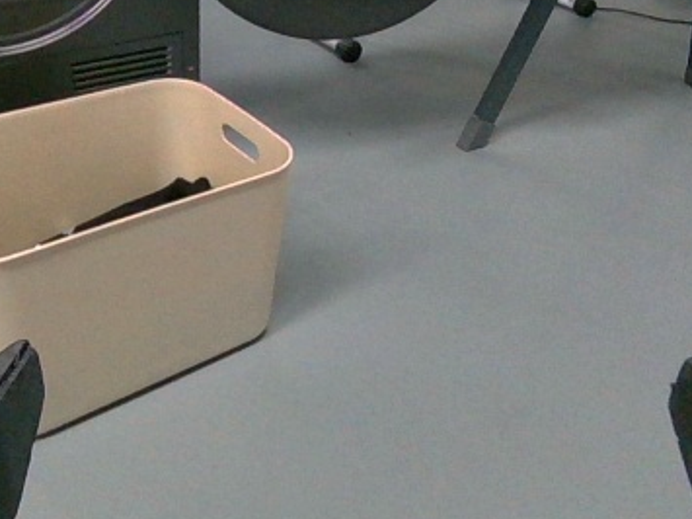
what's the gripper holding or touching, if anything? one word Nothing
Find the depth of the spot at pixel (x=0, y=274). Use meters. 0.637
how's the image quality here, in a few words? Evenly lit, slightly grainy
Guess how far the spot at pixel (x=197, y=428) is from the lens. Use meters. 0.806
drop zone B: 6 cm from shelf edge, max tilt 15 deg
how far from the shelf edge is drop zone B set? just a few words 6 cm from shelf edge
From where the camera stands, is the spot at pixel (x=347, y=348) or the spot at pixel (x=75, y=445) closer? spot at pixel (x=75, y=445)
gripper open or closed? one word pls Open
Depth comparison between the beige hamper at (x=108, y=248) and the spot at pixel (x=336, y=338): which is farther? spot at pixel (x=336, y=338)
